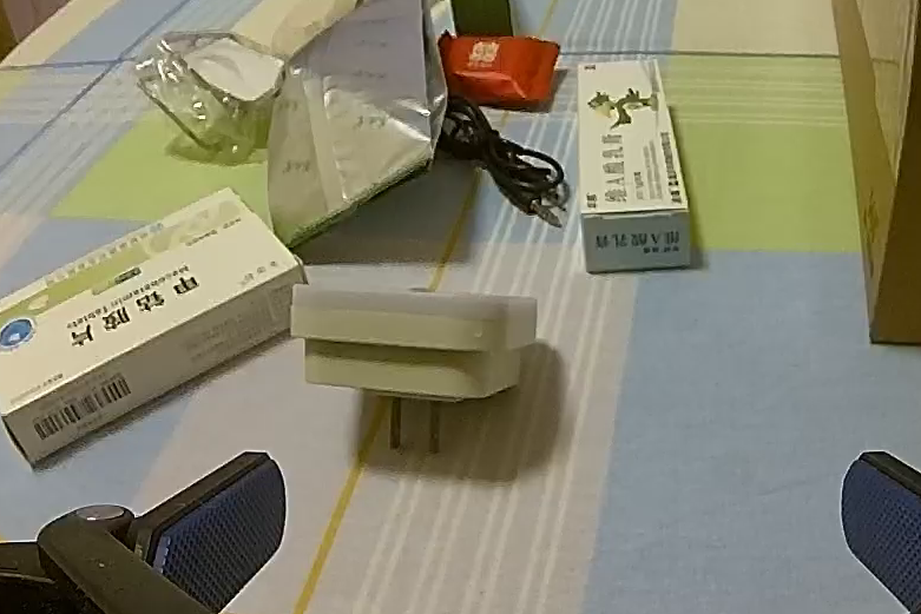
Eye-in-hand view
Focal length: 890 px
1. If a bug swapped left and right in a detector, which object would it wrongly call the left one, the silver foil pouch or the red packet at (500, 61)?
(1) the red packet (2) the silver foil pouch
1
2. If the silver foil pouch were nudged slightly to the left from the camera's view, would the silver foil pouch and the red packet at (500, 61) end up closer together or further apart?
(1) closer together (2) further apart
2
3. If the items were listed from top to bottom as they appear in the image, would the silver foil pouch come before the white plug adapter?
(1) no (2) yes
2
4. If you guide a person facing the camera toward the white tablet box at (132, 321) by clock directions, with 12 straight ahead, is it closer to 9 o'clock or 3 o'clock?
(1) 3 o'clock (2) 9 o'clock
1
5. If this photo were printed on thin paper, held up to a light and viewed from the back, on which side would the long ointment box at (633, 164) be: left or right?
(1) left (2) right
1
